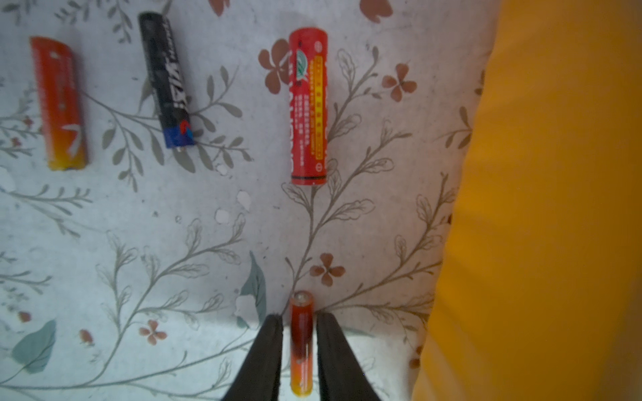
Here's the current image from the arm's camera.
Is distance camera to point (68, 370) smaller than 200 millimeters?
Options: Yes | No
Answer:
Yes
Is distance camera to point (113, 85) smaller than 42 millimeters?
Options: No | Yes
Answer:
No
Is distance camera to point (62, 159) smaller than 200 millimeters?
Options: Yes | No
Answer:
Yes
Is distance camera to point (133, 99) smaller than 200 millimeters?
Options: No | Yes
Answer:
Yes
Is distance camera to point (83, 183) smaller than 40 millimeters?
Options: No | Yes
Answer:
No
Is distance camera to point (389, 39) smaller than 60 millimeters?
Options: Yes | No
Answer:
No
